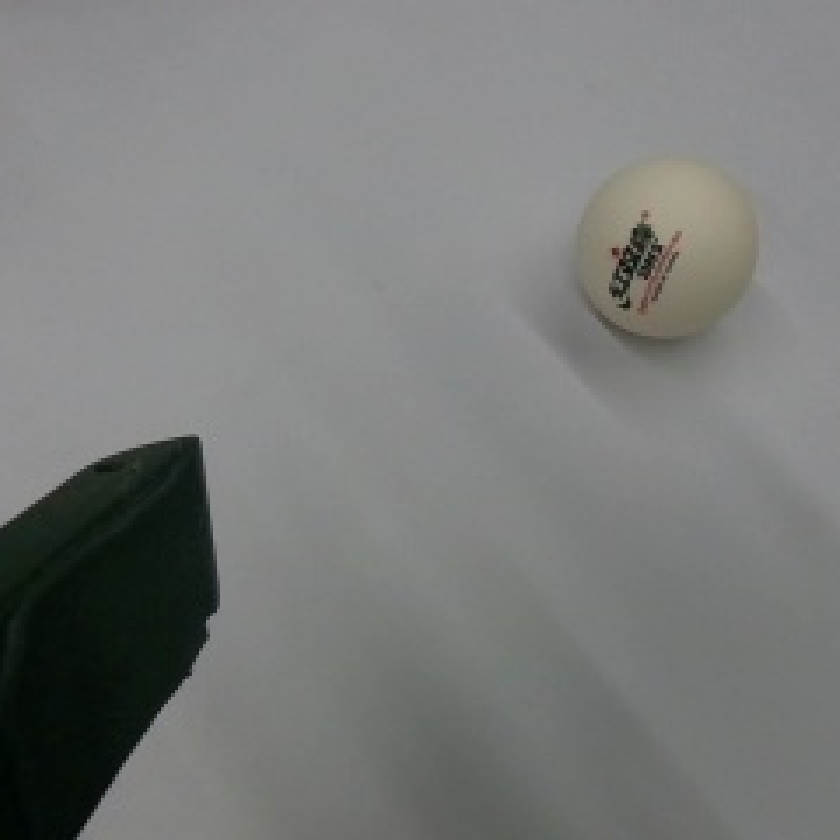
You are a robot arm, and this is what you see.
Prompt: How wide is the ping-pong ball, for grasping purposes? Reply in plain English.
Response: Side to side, the width of the ping-pong ball is about 3.7 cm.

